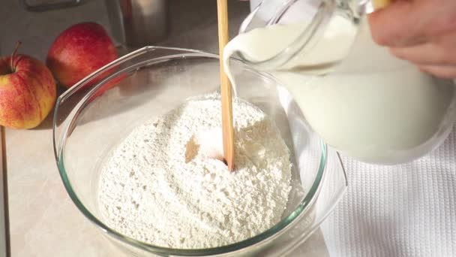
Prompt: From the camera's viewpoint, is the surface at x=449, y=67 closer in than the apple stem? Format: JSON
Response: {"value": true}

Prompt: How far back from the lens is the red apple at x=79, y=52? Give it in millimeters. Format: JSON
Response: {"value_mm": 788}

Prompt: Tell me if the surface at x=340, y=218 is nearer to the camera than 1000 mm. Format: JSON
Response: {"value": true}

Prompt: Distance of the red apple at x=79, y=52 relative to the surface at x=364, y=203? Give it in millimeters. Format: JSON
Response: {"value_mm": 337}

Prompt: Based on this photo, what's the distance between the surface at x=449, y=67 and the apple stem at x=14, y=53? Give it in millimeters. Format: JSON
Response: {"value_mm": 443}

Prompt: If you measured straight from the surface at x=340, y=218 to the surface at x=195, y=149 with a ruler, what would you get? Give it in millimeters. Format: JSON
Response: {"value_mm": 155}

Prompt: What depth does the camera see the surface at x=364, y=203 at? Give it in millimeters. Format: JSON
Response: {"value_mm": 681}

